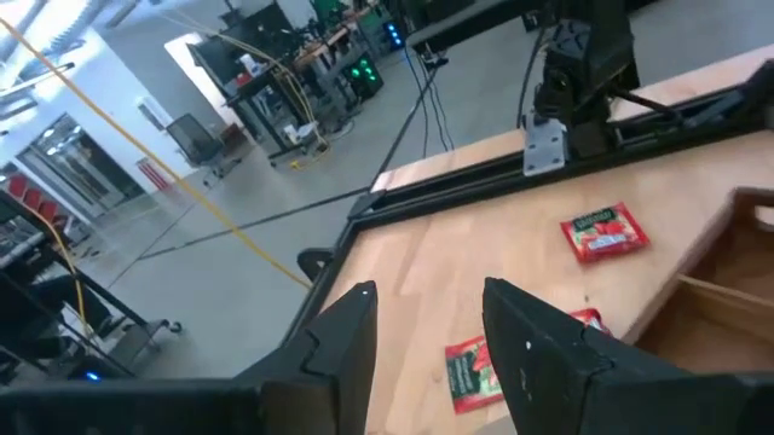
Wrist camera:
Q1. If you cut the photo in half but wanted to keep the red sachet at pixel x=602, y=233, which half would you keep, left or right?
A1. Right.

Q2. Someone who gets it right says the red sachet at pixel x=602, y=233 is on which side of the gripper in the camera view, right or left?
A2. Right.

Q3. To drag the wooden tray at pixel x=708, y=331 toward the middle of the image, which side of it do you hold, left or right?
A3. Left.

